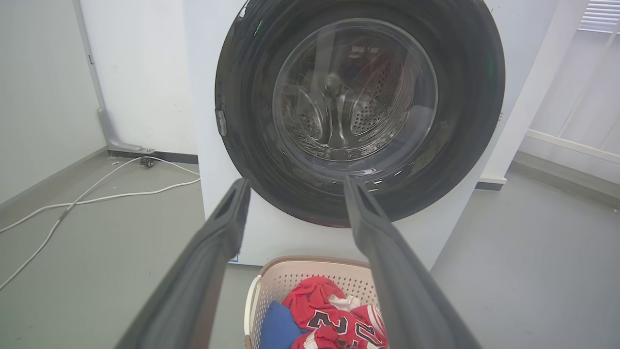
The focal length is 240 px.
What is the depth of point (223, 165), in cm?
50.3
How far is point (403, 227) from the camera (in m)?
0.57
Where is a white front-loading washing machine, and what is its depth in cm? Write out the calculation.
Pixel: (347, 87)
Opposite edges: (196, 134), (492, 134)
Size in the image = 492 - 196 = 296 px
Physical size: about 54.7 cm
Distance = focal length * physical size / size in the image = 240 * 54.7 / 296 = 44.4 cm
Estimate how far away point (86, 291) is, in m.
0.57
